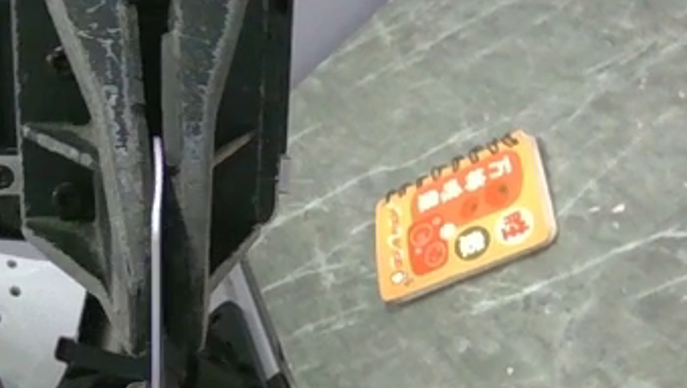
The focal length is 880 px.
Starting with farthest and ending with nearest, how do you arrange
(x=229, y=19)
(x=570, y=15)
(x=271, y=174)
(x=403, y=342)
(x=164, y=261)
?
(x=570, y=15)
(x=403, y=342)
(x=271, y=174)
(x=229, y=19)
(x=164, y=261)

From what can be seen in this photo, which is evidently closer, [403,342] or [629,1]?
[403,342]

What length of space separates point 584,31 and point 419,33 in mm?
139

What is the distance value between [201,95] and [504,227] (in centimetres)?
38.3

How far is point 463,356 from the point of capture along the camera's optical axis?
0.491m

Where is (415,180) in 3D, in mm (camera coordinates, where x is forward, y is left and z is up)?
(596, -44, 7)

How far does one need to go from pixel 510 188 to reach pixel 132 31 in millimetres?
395

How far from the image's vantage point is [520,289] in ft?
1.628

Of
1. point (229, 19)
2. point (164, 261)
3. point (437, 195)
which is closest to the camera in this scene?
point (164, 261)

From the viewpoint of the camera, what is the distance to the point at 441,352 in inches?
19.77

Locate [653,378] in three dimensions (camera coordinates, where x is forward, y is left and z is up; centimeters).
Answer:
(42.3, -14.1, -8.6)

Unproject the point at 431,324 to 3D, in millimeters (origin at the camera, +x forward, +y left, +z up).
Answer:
(519, -49, -76)

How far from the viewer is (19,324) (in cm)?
43.3

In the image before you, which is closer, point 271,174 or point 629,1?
point 271,174

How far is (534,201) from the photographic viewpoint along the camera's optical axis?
516 millimetres

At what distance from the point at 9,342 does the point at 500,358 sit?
260 millimetres

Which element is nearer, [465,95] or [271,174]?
[271,174]

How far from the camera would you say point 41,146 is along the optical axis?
189 mm

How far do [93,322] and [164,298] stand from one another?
34.6 centimetres

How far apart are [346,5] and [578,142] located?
276 millimetres

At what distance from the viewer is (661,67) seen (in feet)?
1.731

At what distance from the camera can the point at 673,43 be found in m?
0.533

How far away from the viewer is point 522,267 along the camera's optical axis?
50.3cm
